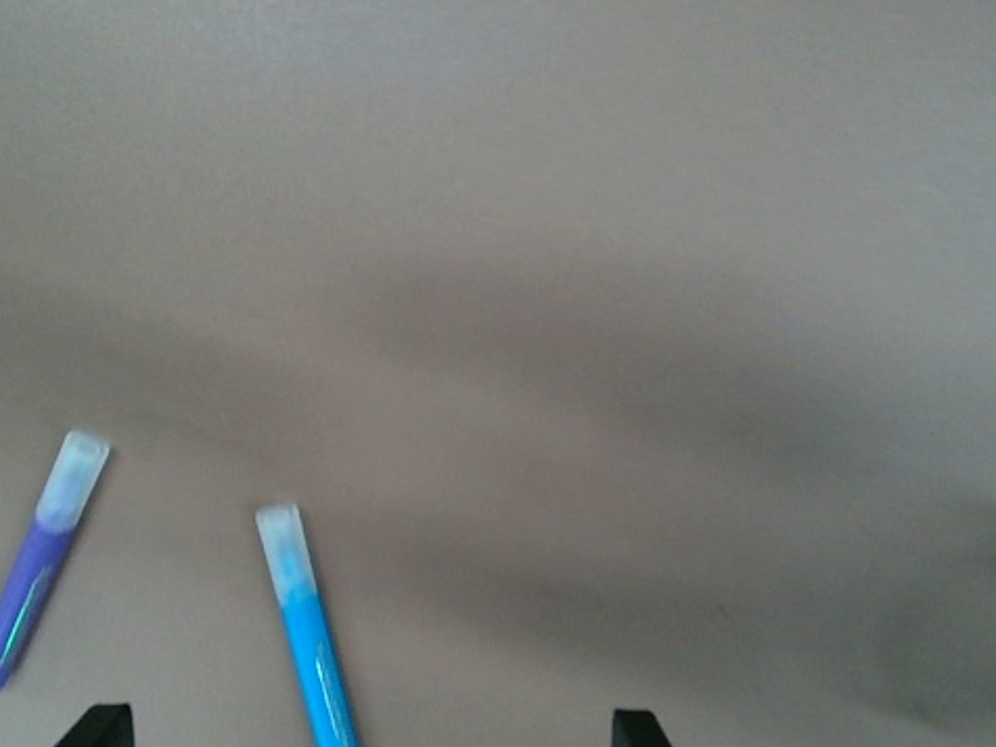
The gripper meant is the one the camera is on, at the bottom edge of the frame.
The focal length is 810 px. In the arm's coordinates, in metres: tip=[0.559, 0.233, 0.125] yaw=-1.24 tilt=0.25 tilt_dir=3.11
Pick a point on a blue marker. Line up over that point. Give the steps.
Blue marker: pixel (279, 524)
Going straight down, the gripper lands at: (433, 477)
Gap right in the image ≈ -0.056 m
Gap up in the image ≈ -0.018 m
Image right, in the arm's axes = (cos(yaw), sin(yaw)) = (cos(-1.24), sin(-1.24)) = (0.325, -0.946)
Image up, in the arm's axes = (-sin(yaw), cos(yaw)) = (0.946, 0.325)
Move = gap right × image right + gap up × image up = -0.056 × (0.325, -0.946) + (-0.018) × (0.946, 0.325) = (-0.035, 0.047) m
New position = tip + move = (0.559, 0.233) + (-0.035, 0.047) = (0.524, 0.280) m
Distance to move = √((-0.035)² + 0.047²) = 0.059 m
Lined up before the move (within 0.02 m)? 0.059 ≥ 0.02, so no
